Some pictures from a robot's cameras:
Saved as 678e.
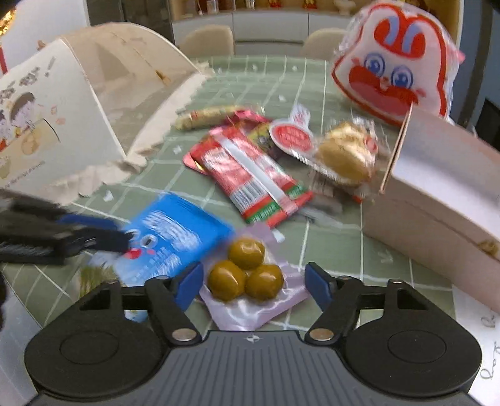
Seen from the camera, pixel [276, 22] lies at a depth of 96.1 cm.
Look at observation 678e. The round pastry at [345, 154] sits 19.5 cm from the camera.
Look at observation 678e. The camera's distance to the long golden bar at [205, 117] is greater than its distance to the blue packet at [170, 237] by 14.3 cm.
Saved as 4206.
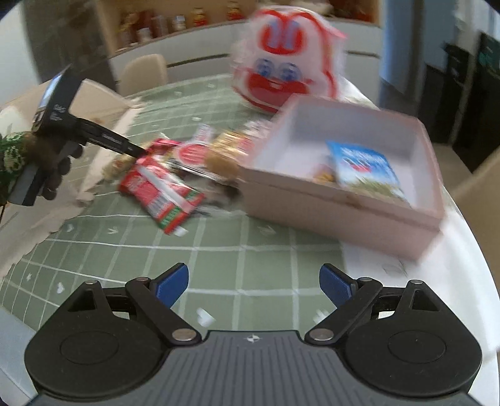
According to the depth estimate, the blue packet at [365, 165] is 26.0 cm from the camera.
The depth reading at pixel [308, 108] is 32.8 cm.
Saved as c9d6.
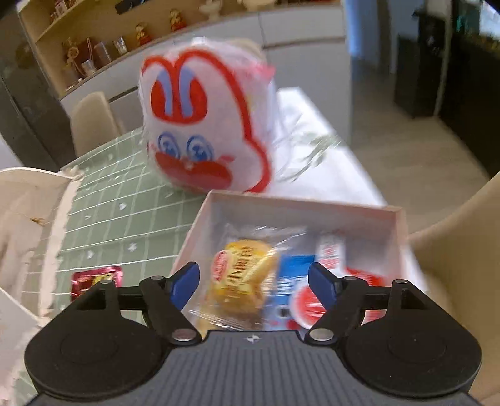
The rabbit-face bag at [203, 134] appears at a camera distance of 24.8 cm.
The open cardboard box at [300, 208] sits 22.2 cm from the camera.
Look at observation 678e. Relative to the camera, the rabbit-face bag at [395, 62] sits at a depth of 24.9 cm.
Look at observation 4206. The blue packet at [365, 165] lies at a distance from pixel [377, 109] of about 10.5 cm.
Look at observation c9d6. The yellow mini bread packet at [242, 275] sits 18.0 cm from the camera.
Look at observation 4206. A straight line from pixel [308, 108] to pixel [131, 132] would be 39.9 cm long.
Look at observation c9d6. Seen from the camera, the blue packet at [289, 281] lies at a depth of 20.9 cm.
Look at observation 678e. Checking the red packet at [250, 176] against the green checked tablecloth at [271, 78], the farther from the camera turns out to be the green checked tablecloth.
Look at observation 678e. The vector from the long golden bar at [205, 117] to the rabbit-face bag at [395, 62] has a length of 30.4 cm.
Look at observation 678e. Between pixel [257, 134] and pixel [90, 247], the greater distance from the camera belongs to pixel [257, 134].
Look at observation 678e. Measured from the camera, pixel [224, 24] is 102.7 cm away.
